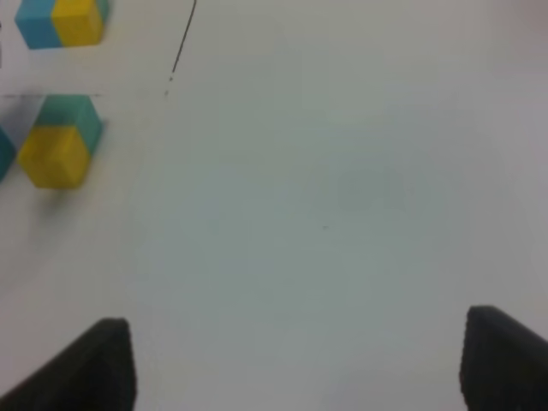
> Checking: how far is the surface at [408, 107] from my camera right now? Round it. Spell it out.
forty-eight centimetres
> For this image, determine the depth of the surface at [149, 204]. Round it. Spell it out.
forty-four centimetres
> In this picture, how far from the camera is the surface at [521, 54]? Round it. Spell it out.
fifty-two centimetres
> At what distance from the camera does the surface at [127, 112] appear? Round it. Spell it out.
fifty-one centimetres
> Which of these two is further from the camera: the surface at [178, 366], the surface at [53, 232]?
the surface at [53, 232]
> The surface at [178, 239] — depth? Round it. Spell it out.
forty-one centimetres
